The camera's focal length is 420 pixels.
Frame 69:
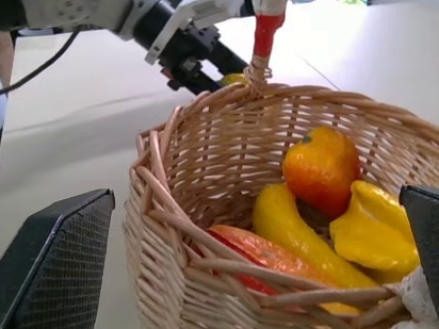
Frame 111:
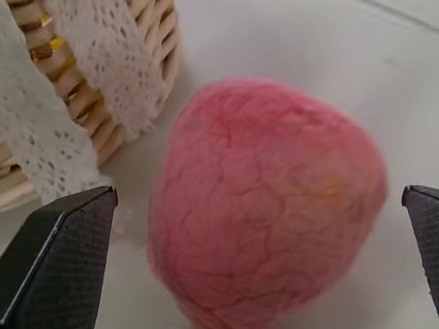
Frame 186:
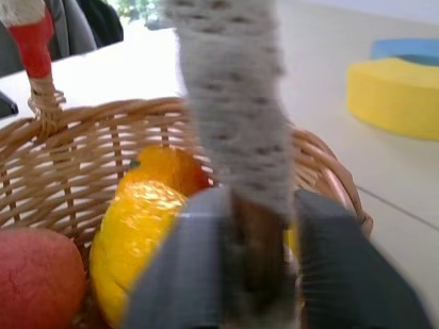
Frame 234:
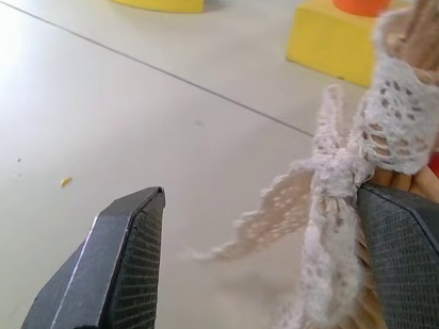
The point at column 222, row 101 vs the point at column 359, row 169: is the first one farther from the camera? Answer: yes
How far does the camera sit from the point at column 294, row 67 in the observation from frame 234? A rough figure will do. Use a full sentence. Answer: The range from the camera to the point at column 294, row 67 in the observation from frame 234 is 37 cm.
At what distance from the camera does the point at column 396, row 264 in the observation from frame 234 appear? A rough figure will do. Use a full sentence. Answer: From the lens, the point at column 396, row 264 in the observation from frame 234 is about 8 cm away.
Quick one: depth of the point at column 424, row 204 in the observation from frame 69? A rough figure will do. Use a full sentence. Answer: The distance between the lens and the point at column 424, row 204 in the observation from frame 69 is 9 cm.
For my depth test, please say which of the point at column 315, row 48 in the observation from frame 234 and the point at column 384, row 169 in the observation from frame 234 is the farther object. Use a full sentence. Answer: Between the point at column 315, row 48 in the observation from frame 234 and the point at column 384, row 169 in the observation from frame 234, the object deeper in the scene is the point at column 315, row 48 in the observation from frame 234.
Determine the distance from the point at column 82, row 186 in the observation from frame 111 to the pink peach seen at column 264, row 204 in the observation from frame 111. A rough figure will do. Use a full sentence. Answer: The point at column 82, row 186 in the observation from frame 111 and the pink peach seen at column 264, row 204 in the observation from frame 111 sit about 6 cm from each other.
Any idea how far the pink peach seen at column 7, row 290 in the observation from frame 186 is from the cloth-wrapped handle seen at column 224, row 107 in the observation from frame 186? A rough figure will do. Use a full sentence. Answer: The Euclidean distance from the pink peach seen at column 7, row 290 in the observation from frame 186 to the cloth-wrapped handle seen at column 224, row 107 in the observation from frame 186 measures 15 cm.
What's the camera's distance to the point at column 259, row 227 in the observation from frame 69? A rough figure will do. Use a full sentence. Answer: Measured from the camera, the point at column 259, row 227 in the observation from frame 69 is 28 cm away.
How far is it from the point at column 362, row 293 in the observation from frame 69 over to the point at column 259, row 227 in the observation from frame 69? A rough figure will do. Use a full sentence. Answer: The straight-line distance between the point at column 362, row 293 in the observation from frame 69 and the point at column 259, row 227 in the observation from frame 69 is 14 cm.
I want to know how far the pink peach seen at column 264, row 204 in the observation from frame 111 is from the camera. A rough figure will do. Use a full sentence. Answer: The range from the camera to the pink peach seen at column 264, row 204 in the observation from frame 111 is 8 cm.
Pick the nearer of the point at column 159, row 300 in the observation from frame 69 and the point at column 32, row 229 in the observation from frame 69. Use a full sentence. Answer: The nearer to the camera, of the point at column 159, row 300 in the observation from frame 69 and the point at column 32, row 229 in the observation from frame 69, is the point at column 32, row 229 in the observation from frame 69.
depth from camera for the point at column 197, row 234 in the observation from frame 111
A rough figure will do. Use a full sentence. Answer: The distance between the lens and the point at column 197, row 234 in the observation from frame 111 is 9 cm.
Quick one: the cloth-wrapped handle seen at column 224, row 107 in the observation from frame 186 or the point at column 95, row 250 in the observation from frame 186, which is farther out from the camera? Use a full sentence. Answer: Between the point at column 95, row 250 in the observation from frame 186 and the cloth-wrapped handle seen at column 224, row 107 in the observation from frame 186, the greater distance from the camera belongs to the point at column 95, row 250 in the observation from frame 186.
